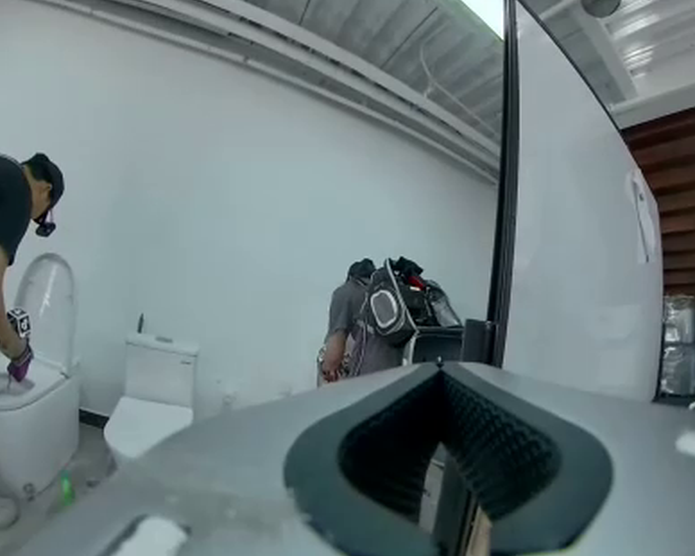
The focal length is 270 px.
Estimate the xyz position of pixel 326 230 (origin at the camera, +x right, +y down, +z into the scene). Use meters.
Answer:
(-0.152, -0.333, 1.945)

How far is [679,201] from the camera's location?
112.5 cm

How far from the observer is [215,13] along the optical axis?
118.2cm

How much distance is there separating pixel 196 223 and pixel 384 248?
1313 millimetres

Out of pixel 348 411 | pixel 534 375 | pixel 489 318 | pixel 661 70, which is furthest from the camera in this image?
pixel 661 70

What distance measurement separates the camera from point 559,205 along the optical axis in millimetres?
281

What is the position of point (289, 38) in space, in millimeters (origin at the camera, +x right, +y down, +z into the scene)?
(-473, -1460, 1347)

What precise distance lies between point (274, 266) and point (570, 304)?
1.724 meters

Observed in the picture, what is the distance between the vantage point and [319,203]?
6.276 ft

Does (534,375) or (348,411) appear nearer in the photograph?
(348,411)

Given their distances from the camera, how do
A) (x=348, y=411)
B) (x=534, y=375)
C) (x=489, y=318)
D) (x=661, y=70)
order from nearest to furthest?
1. (x=348, y=411)
2. (x=489, y=318)
3. (x=534, y=375)
4. (x=661, y=70)

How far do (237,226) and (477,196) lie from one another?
2.213 m

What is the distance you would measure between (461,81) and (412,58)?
1.384 ft

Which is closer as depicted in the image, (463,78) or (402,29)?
(402,29)

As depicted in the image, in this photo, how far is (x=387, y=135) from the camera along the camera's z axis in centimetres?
208.6

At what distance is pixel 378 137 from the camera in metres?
2.051

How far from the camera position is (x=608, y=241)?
0.358 m

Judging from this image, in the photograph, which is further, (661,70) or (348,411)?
(661,70)

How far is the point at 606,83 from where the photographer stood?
964 mm

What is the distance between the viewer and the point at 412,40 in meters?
1.352

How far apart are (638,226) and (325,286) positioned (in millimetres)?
1777

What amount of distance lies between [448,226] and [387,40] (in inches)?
65.07

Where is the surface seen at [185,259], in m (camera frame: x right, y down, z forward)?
(-0.996, -0.083, 1.645)
